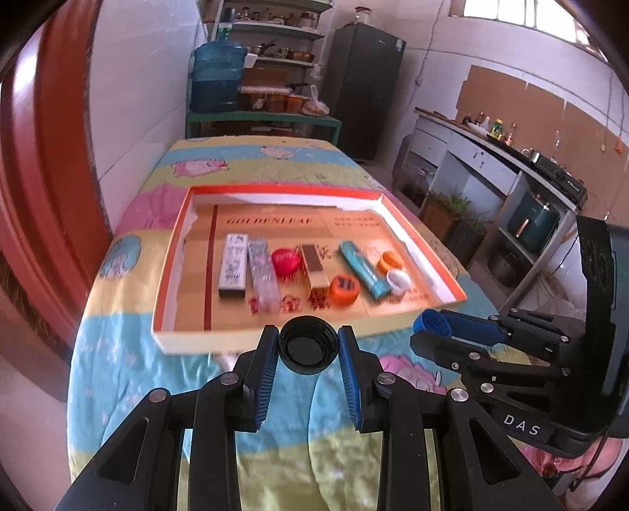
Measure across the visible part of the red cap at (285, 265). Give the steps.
Real span ~ 3.0 cm
Opposite edges: (285, 248), (285, 276)
Span in the image = 276 - 248 = 28 px
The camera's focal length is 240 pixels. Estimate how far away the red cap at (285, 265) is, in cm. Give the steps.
Depth = focal length * real span / span in the image = 240 * 3.0 / 28 = 25.7 cm
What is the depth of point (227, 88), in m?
0.881
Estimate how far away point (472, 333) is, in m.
0.143
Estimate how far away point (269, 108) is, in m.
1.041
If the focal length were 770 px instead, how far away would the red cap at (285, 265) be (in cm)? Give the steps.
Depth = focal length * real span / span in the image = 770 * 3.0 / 28 = 82.5 cm
